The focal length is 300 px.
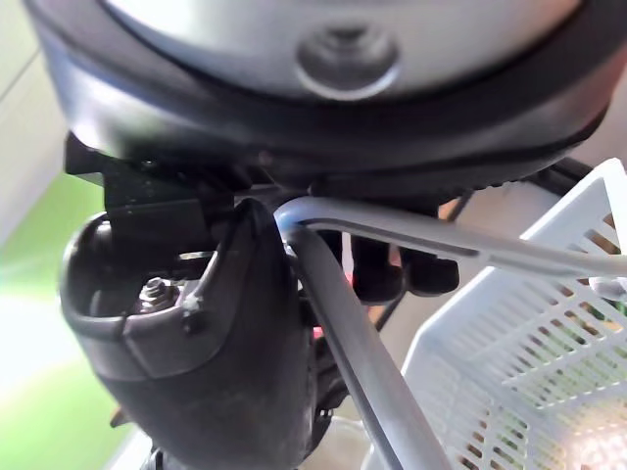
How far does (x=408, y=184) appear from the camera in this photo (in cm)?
6.8

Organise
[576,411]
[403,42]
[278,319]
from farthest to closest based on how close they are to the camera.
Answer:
[576,411]
[278,319]
[403,42]

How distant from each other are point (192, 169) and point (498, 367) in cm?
34.7

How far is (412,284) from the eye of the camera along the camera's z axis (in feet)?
0.413

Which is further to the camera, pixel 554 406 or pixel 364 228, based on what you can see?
pixel 554 406

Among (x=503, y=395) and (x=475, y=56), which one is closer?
(x=475, y=56)

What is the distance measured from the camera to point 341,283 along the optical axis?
0.265 feet

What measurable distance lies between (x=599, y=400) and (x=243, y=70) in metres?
0.369

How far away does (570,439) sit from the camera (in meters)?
0.270

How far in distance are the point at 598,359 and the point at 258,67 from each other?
1.112 feet

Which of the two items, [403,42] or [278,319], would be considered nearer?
[403,42]

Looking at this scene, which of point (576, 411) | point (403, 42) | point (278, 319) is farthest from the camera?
point (576, 411)

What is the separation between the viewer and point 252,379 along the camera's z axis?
0.062 m

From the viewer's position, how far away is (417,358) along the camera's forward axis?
31.2cm

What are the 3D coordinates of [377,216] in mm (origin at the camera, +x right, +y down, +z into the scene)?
(16, -6, 83)

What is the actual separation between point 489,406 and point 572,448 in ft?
0.244

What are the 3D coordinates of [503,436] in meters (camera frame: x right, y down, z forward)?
(0.176, 0.189, 0.282)

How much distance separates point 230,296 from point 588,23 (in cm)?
7.3

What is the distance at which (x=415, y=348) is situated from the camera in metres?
0.320

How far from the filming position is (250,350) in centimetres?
5.9

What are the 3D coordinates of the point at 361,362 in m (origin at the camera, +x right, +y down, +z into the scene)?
(0.011, 0.031, 0.075)

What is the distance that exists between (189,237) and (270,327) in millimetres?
27

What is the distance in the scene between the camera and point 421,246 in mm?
88
